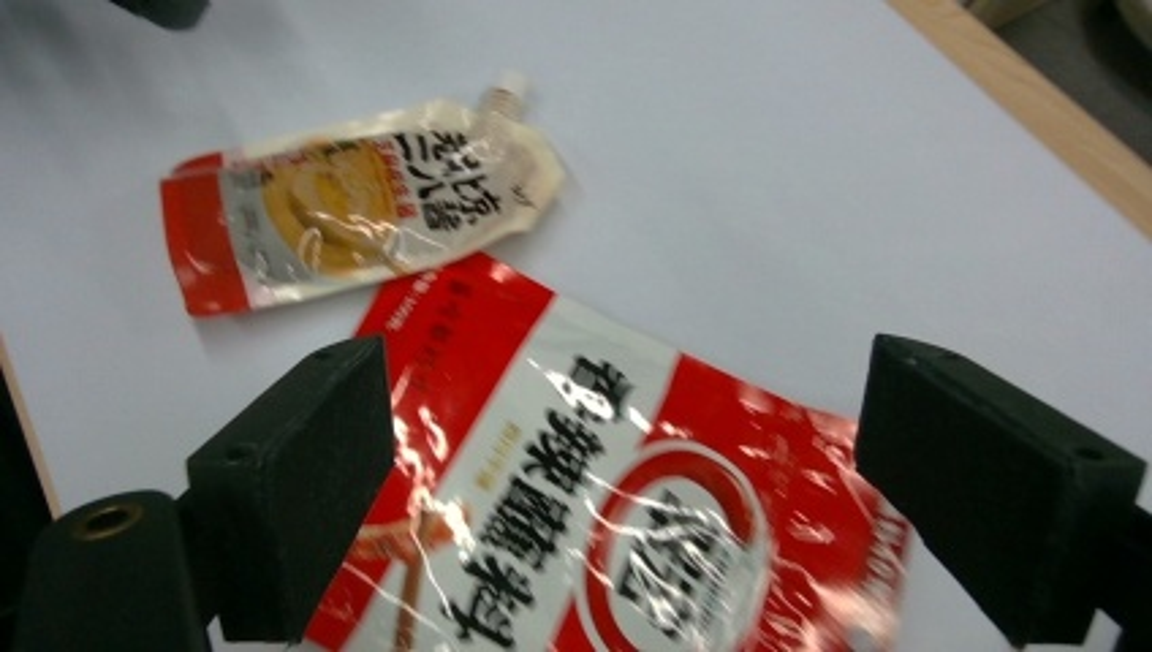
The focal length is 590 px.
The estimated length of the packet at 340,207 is 6 inches.
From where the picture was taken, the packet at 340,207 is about 9 inches away.
